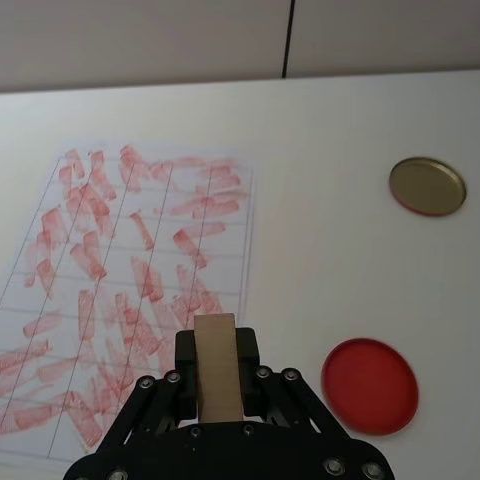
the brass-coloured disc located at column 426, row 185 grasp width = 6.7 cm
